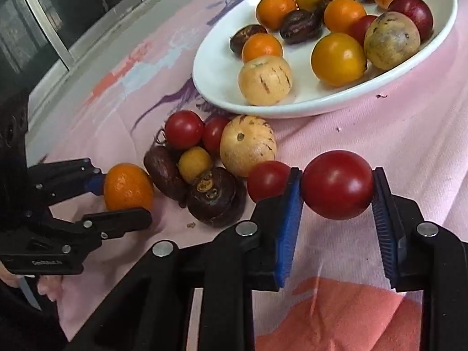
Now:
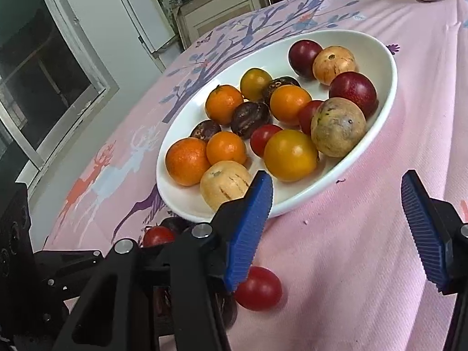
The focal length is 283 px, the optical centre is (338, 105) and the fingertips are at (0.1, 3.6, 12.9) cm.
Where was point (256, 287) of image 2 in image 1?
[275, 182]
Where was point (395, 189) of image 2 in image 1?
[435, 117]
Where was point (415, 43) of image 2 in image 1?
out of view
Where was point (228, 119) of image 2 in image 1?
[278, 23]
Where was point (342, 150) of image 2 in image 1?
[393, 62]
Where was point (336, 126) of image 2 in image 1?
[392, 36]
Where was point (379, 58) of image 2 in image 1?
out of view
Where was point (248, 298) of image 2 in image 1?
[263, 193]
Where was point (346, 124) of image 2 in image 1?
[402, 36]
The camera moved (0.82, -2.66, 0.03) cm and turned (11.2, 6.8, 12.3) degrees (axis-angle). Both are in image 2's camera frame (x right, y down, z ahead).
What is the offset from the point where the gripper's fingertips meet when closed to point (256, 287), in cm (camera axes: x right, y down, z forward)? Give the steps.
Same point in image 1: (275, 182)
Lens distortion: too large to triangulate
Depth by eye ≈ 13.1 cm
Right of the camera ≈ -4.6 cm
Down from the camera ≈ 10.3 cm
Offset = (right, down, depth) - fingertips = (-4.6, 10.3, 13.1) - (0.1, 3.6, 12.9) = (-4.7, 6.7, 0.2) cm
Would closing now pinch that exact spot? no
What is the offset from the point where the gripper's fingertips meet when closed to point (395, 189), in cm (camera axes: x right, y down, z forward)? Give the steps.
Same point in image 1: (435, 117)
Lens distortion: too large to triangulate
Depth by eye ≈ 17.7 cm
Right of the camera ≈ 3.7 cm
Down from the camera ≈ 5.5 cm
Offset = (right, down, depth) - fingertips = (3.7, 5.5, 17.7) - (0.1, 3.6, 12.9) = (3.6, 1.9, 4.8) cm
Would closing now pinch that exact spot? no
